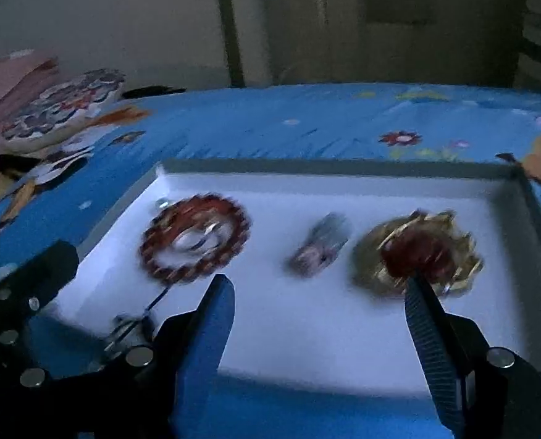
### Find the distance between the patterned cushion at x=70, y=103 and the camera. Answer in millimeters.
777 millimeters

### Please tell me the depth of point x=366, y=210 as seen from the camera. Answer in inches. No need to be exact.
10 inches

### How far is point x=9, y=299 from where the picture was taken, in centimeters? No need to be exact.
11 centimeters

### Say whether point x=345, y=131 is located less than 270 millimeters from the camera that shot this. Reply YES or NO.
NO

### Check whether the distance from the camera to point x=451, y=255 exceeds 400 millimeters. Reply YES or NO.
NO

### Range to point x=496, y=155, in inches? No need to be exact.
12 inches

